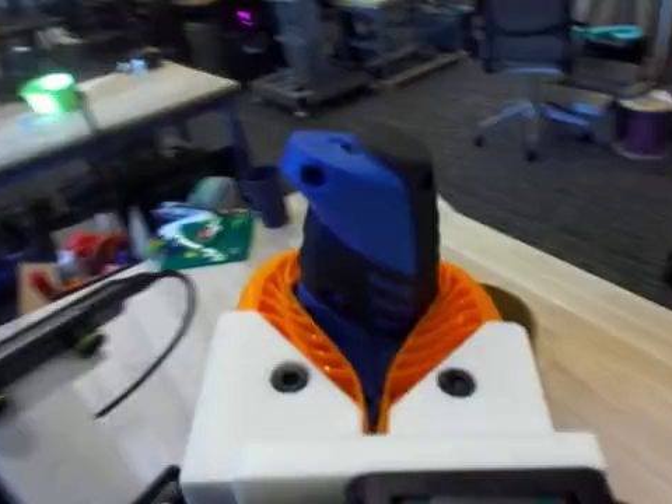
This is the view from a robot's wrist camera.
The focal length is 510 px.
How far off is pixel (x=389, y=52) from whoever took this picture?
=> Approximately 469.3cm.
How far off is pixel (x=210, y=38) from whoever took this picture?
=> Approximately 447.9cm.
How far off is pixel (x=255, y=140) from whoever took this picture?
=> Approximately 384.2cm.
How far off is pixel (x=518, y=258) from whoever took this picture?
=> Approximately 76.1cm.
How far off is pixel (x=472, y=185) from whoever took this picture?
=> Approximately 278.9cm.
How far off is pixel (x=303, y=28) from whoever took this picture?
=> Approximately 413.5cm.
